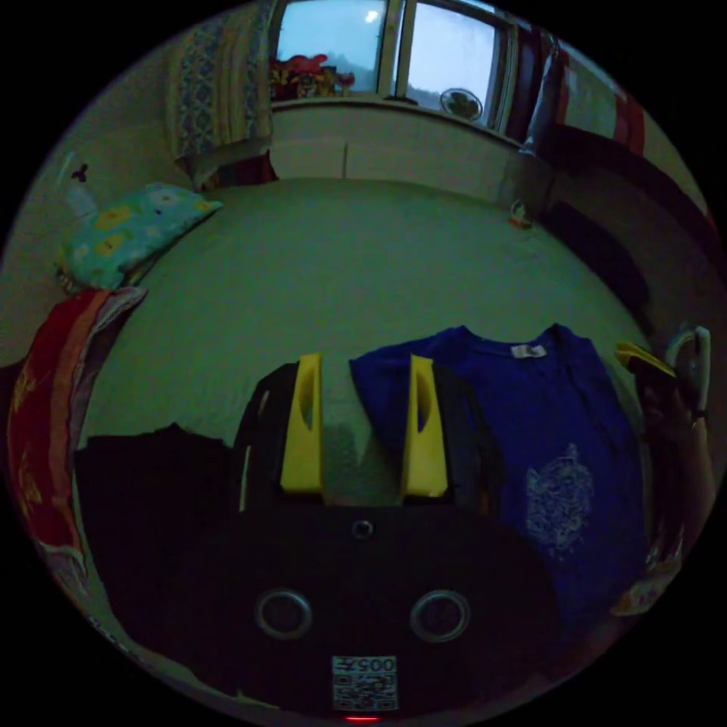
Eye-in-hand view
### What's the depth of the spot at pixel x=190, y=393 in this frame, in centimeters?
28.5 centimeters

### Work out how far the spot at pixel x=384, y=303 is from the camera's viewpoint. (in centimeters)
42.2 centimeters

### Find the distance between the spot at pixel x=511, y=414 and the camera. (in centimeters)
31.4 centimeters

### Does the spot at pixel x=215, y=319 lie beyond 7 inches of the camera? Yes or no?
yes

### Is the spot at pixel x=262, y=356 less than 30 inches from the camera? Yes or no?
yes

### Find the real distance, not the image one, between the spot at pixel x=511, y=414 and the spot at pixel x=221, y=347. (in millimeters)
534 millimeters

